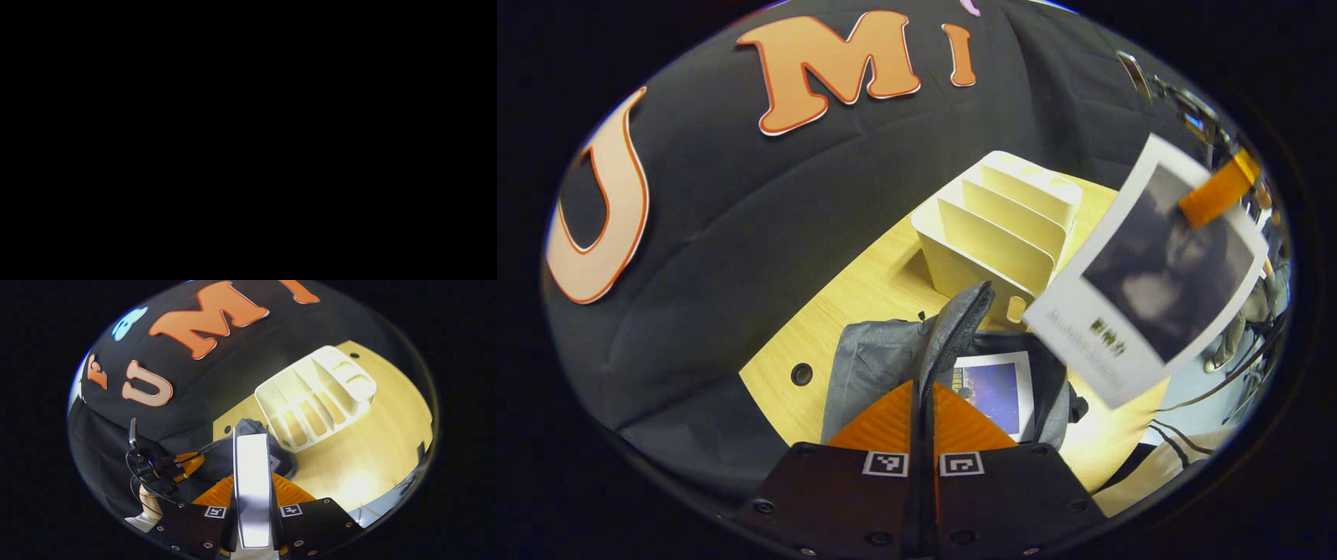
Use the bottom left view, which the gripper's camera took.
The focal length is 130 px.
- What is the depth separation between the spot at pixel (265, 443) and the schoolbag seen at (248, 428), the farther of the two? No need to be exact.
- 17 inches
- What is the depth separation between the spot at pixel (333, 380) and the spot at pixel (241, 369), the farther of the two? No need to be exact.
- 7 inches
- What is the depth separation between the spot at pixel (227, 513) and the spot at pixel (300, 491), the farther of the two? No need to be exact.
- 1 inch
